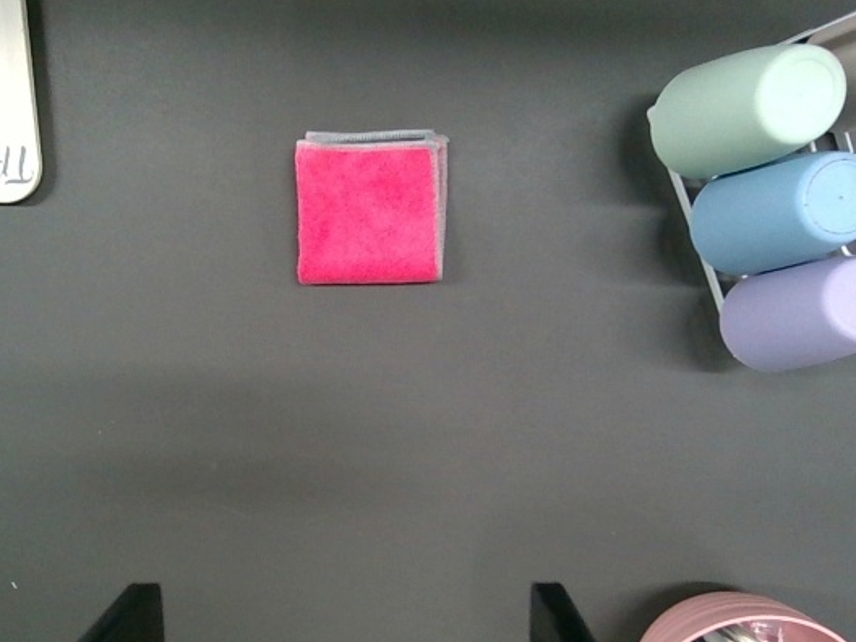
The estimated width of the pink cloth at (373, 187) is 4.7 in.
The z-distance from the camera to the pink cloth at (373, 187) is 20.1 in.
